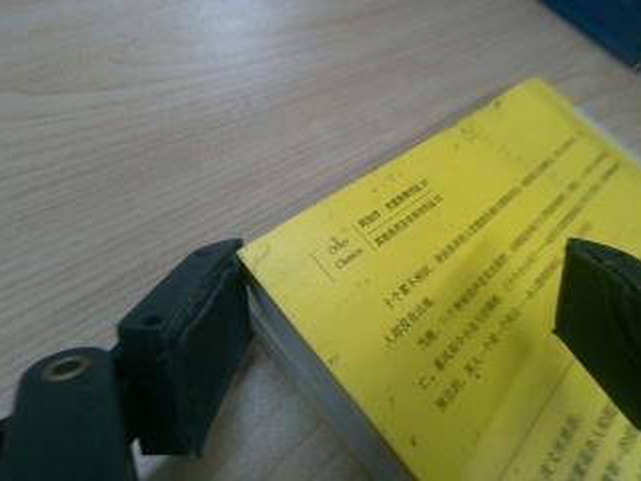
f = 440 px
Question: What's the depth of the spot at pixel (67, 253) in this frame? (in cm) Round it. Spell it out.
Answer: twelve centimetres

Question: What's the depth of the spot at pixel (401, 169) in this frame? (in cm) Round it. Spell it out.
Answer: eleven centimetres

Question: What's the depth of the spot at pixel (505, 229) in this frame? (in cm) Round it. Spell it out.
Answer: eleven centimetres

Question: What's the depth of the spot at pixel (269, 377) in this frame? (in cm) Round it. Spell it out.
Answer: eleven centimetres

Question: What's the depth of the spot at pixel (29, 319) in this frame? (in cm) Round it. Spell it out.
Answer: eleven centimetres

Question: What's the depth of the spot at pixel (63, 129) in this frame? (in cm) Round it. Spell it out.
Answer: thirteen centimetres

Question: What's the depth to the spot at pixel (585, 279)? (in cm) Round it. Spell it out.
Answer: eight centimetres

